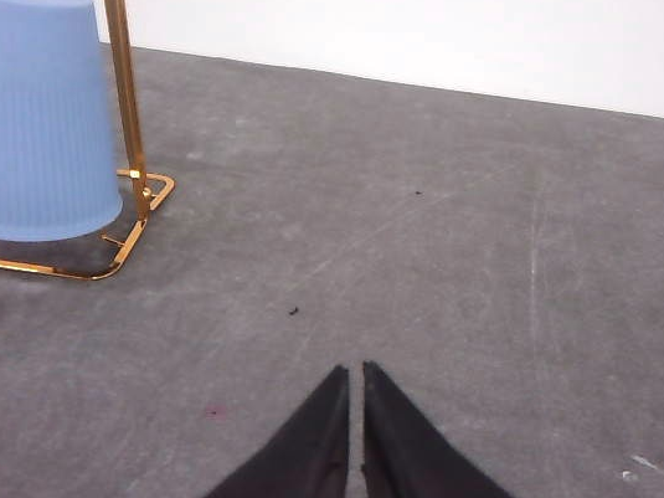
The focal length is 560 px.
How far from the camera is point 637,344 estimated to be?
31.6 cm

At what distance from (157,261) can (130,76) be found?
0.350ft

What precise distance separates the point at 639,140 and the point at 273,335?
50.0cm

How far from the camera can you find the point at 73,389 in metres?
0.259

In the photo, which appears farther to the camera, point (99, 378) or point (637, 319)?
point (637, 319)

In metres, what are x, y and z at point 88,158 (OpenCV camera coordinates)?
(-0.117, -0.044, 0.277)

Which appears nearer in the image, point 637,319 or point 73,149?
point 73,149

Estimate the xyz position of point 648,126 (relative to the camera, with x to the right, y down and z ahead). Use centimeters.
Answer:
(36.9, -14.3, 64.3)

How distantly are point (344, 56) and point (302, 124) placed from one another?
0.607ft

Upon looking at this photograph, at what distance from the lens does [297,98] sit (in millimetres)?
605

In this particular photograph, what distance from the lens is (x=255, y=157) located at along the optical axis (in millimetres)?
477

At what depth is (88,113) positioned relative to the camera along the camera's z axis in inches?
10.65

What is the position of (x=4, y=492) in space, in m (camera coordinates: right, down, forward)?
(-0.122, 0.091, 0.215)

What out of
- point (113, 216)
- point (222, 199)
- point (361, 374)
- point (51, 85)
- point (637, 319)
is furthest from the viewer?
point (222, 199)

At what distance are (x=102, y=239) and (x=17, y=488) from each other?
0.172m

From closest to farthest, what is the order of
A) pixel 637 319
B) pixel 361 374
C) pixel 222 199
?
1. pixel 361 374
2. pixel 637 319
3. pixel 222 199

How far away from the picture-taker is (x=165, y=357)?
280 millimetres

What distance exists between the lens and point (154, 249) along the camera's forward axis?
1.161 feet

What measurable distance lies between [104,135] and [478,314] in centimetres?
22.4

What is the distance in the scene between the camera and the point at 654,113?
0.668m

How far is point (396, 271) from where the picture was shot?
14.01 inches

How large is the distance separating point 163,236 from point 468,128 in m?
0.352
